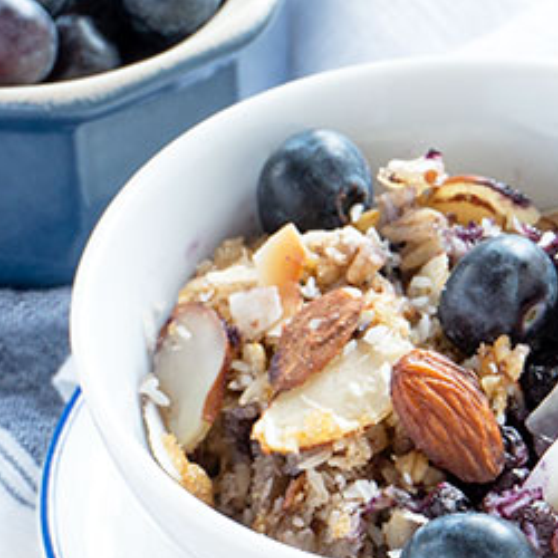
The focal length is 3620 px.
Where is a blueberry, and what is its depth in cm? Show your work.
Location: (469, 547)
Endpoints: (407, 545), (539, 554)
Apparent size = √((539 − 407)² + (554 − 545)²) = 132 px
Real size ≈ 1.9 cm
Depth = focal length × real size ÷ apparent size = 3620 × 1.9 ÷ 132 = 52.1 cm
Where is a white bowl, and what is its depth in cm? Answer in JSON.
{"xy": [552, 168], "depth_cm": 58.1}
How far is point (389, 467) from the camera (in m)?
0.530
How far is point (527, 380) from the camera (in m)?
0.546
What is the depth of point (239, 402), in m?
0.539
